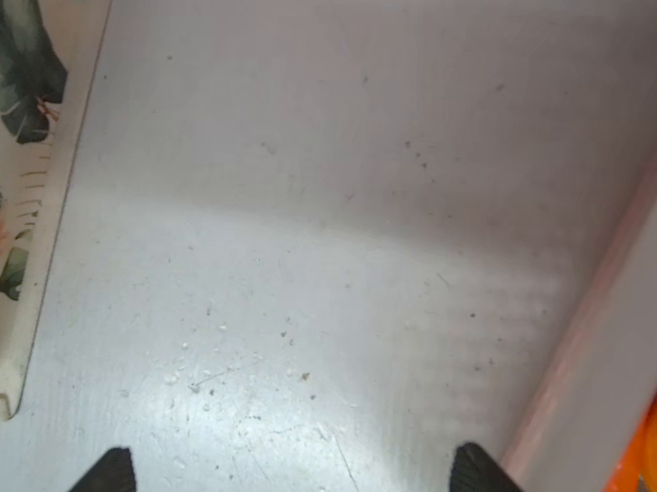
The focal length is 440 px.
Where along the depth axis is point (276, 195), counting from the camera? 0.204 meters
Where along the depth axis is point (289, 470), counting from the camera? 0.211 meters
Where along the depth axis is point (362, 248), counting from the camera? 0.200 meters
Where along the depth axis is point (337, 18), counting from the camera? 0.195 meters
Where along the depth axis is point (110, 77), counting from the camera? 0.210 meters
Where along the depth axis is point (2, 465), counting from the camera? 0.231 meters
